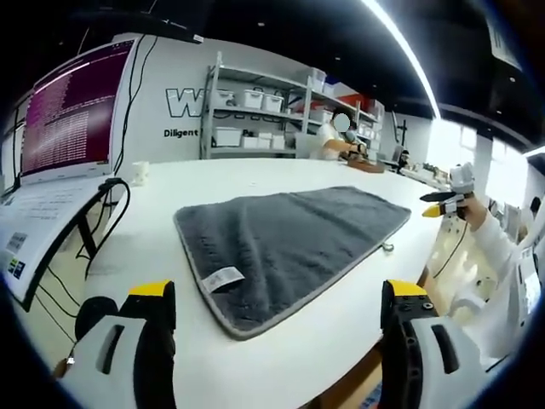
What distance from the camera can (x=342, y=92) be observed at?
3895 mm

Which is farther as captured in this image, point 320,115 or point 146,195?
point 320,115

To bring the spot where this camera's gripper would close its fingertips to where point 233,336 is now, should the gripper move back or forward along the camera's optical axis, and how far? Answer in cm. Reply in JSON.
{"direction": "forward", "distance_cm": 2.3}

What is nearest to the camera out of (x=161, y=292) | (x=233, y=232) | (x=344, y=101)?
(x=161, y=292)

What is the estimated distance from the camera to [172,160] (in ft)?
7.642

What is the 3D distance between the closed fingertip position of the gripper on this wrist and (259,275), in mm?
123

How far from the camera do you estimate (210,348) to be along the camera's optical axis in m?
0.127

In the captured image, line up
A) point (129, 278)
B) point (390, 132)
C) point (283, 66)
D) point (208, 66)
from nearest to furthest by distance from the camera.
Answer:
point (129, 278)
point (208, 66)
point (283, 66)
point (390, 132)

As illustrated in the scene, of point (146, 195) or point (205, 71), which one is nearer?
point (146, 195)

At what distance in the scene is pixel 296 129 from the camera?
3.410 m

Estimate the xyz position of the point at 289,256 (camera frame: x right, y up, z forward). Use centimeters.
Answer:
(2.3, -8.5, 28.9)

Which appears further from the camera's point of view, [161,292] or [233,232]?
[233,232]

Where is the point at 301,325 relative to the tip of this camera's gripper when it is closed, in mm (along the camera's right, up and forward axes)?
(31, -86, 46)

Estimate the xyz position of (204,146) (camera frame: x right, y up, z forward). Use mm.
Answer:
(-1021, 823, 2353)

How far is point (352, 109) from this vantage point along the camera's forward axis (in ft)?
10.993

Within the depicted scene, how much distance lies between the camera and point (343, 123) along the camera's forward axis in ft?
5.681

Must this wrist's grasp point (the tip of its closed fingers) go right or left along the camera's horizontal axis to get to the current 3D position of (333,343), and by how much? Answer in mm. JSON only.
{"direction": "right", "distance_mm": 64}

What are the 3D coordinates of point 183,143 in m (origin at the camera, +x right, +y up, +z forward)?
(-1.386, 0.911, 2.340)

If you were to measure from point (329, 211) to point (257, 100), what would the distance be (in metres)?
2.195

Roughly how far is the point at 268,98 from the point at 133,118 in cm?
195.5

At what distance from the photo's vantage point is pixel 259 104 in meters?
2.163

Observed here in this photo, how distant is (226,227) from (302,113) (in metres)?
3.459

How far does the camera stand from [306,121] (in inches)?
105.34

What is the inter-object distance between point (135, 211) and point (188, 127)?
8.069ft

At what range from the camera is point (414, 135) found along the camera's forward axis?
14.686ft

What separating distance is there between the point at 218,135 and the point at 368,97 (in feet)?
15.820

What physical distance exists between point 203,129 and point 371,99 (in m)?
4.900
